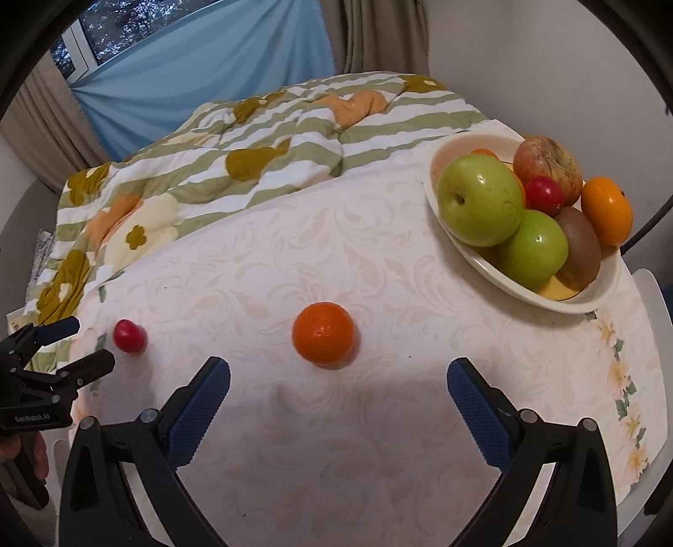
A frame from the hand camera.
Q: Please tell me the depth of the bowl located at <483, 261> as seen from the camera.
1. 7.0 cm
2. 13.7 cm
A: 2.
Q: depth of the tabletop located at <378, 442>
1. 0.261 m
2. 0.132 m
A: 2.
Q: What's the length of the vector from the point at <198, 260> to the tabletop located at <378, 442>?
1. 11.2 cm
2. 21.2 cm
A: 2.
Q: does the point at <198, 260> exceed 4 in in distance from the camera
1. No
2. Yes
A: 2.
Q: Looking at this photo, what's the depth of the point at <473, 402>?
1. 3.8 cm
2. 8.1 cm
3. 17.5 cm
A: 2.
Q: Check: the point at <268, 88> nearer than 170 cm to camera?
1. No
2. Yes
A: 2.
